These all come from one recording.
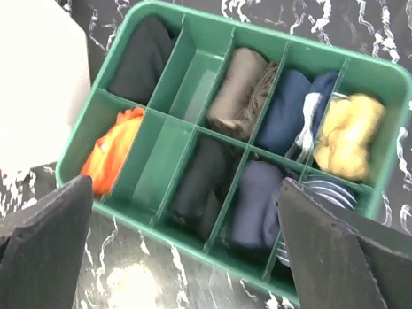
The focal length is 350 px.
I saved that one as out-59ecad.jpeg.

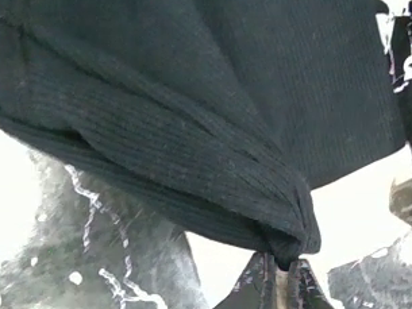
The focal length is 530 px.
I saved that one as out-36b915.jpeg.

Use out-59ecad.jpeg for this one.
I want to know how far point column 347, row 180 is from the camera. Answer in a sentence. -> Looking through the camera, point column 347, row 180 is about 0.35 metres away.
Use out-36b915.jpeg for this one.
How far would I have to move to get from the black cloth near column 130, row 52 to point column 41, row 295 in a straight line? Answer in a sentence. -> The direct distance between the black cloth near column 130, row 52 and point column 41, row 295 works out to 0.09 metres.
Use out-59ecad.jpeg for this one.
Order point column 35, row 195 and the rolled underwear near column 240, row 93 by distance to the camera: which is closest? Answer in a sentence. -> Measured from the camera, the closer of point column 35, row 195 and the rolled underwear near column 240, row 93 is the rolled underwear near column 240, row 93.
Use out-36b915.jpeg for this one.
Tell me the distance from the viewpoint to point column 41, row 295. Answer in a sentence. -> Looking through the camera, point column 41, row 295 is about 0.19 metres away.
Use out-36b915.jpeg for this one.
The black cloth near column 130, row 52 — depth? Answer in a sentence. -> Measured from the camera, the black cloth near column 130, row 52 is 0.17 metres away.
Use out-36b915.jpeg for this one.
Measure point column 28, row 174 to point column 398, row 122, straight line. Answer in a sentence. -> The 3D distance between point column 28, row 174 and point column 398, row 122 comes to 0.14 metres.
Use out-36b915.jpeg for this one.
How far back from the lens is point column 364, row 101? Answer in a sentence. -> From the lens, point column 364, row 101 is about 0.19 metres away.
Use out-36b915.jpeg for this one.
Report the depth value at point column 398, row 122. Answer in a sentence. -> The camera depth at point column 398, row 122 is 0.20 metres.
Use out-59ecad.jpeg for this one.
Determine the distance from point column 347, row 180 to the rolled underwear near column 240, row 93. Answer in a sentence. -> As the crow flies, point column 347, row 180 to the rolled underwear near column 240, row 93 is 0.14 metres.
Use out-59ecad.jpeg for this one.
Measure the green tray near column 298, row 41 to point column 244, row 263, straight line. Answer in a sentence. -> The green tray near column 298, row 41 and point column 244, row 263 sit about 0.22 metres from each other.
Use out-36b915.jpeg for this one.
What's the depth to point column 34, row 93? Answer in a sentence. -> The camera depth at point column 34, row 93 is 0.17 metres.
